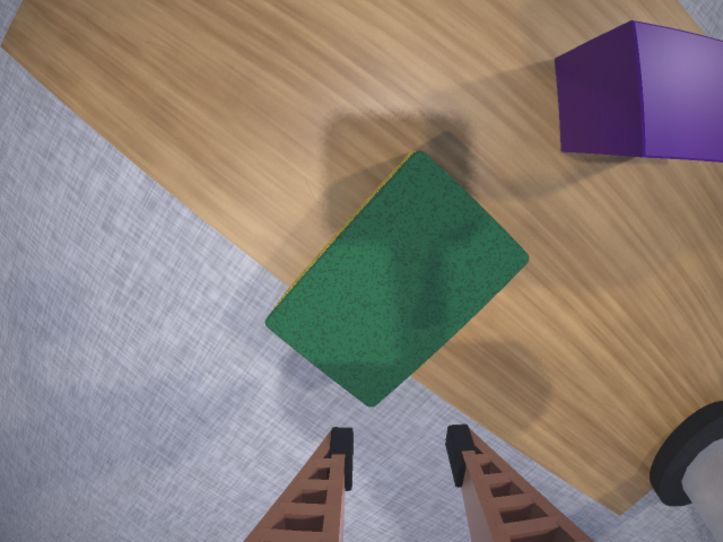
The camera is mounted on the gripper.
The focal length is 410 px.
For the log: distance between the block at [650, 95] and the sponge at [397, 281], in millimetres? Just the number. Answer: 114
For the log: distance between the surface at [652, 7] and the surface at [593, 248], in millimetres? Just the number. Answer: 137
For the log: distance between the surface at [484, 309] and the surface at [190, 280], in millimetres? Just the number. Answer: 154
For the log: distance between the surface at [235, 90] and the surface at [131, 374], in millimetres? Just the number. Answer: 183
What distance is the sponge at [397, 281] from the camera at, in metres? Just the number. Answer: 0.16
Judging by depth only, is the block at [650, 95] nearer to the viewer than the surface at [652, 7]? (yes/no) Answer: yes
